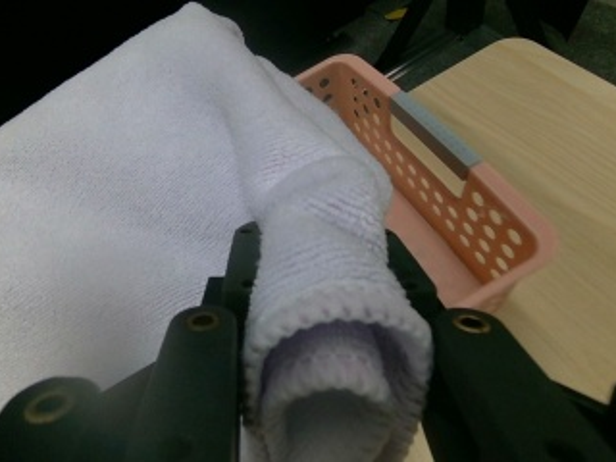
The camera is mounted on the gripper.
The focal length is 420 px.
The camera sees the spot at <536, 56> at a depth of 390 mm.
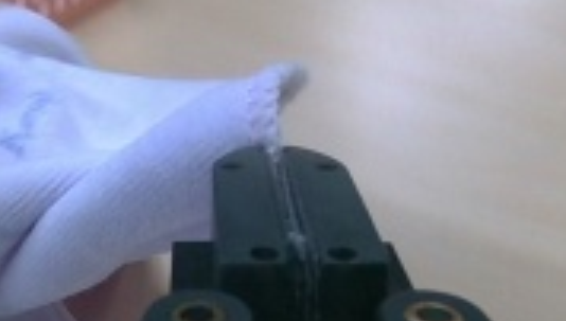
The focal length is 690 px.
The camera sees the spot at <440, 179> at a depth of 340 mm.
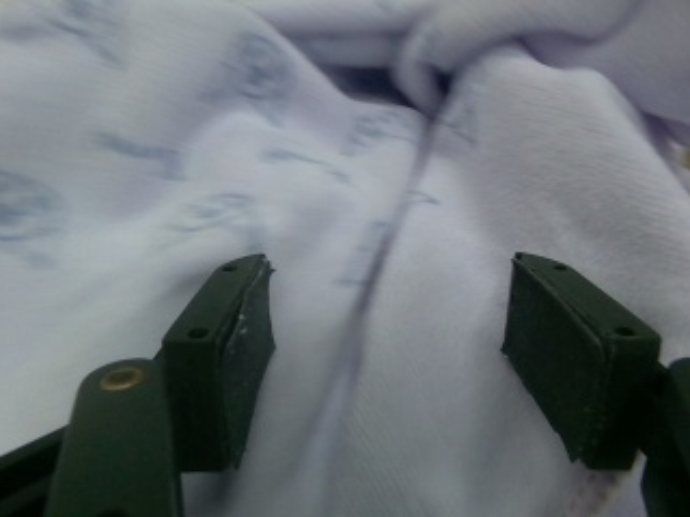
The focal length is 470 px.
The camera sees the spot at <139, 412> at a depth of 62 mm.
